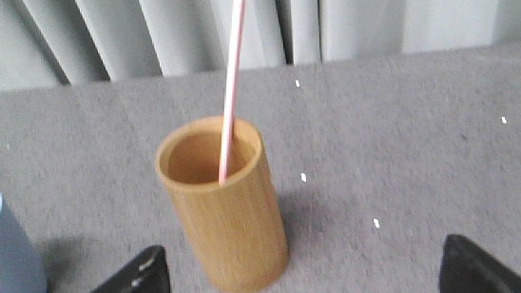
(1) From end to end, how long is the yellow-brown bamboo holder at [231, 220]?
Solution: 149 mm
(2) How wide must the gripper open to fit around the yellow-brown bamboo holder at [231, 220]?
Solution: 73 mm
